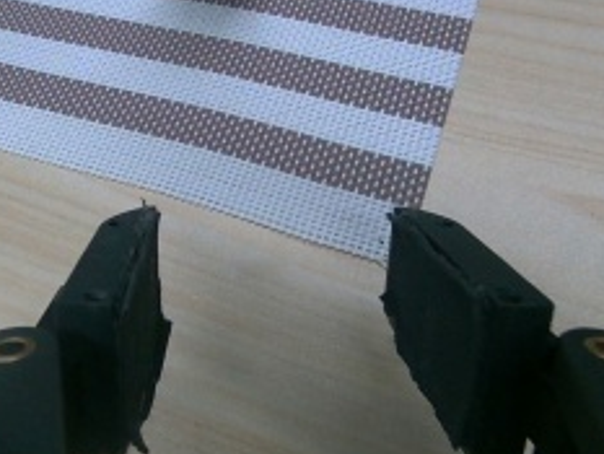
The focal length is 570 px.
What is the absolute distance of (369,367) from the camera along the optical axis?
0.393 ft

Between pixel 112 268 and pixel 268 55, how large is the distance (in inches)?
3.67

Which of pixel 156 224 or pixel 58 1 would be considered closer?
pixel 156 224

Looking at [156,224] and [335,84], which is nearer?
[156,224]

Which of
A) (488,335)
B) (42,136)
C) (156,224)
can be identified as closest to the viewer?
(488,335)

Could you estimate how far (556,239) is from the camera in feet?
0.427

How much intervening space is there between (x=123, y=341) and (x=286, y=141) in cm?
8.2

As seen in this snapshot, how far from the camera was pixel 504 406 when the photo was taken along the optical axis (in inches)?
2.94

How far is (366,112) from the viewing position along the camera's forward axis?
0.142 metres

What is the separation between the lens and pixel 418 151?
13.8 cm

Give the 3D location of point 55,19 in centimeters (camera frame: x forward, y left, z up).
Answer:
(15.7, 7.3, 6.2)

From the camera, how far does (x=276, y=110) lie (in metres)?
0.143

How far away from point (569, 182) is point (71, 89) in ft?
0.414

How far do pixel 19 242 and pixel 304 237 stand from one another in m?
0.070

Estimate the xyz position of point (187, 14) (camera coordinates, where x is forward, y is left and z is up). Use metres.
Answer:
(0.156, 0.033, 0.061)

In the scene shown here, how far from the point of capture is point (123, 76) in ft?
0.486

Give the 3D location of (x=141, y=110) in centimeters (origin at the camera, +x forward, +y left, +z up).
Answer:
(14.4, 4.3, 3.1)

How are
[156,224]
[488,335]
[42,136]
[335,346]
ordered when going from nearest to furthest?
[488,335] → [156,224] → [335,346] → [42,136]

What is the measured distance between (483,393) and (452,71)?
95 mm

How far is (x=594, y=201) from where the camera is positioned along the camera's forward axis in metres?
0.134

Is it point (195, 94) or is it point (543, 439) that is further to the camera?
point (195, 94)

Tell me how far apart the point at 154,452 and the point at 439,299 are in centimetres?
6.8

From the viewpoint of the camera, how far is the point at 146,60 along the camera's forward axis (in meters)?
0.150
